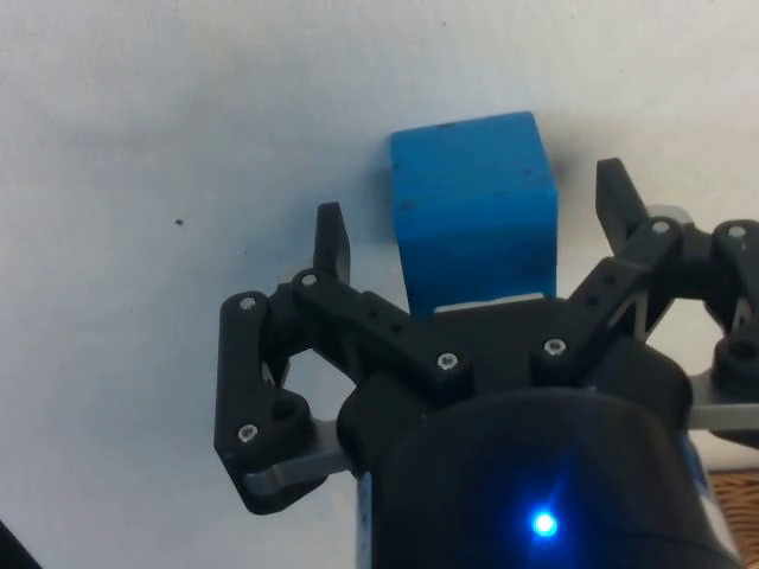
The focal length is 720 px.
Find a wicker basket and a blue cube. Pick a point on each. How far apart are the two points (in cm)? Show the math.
Wicker basket: pixel (737, 488), depth ≈ 38.3 cm
Blue cube: pixel (476, 200), depth ≈ 21.7 cm
Gap across the image ≈ 20.5 cm
Depth gap = 38.3 - 21.7 = 16.6 cm
Total distance = √(gap across the image² + depth gap²) = √(20.5² + 16.6²) = 26.4 cm
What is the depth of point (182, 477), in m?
0.39
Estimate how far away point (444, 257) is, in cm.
22.7
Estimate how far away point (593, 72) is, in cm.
24.1
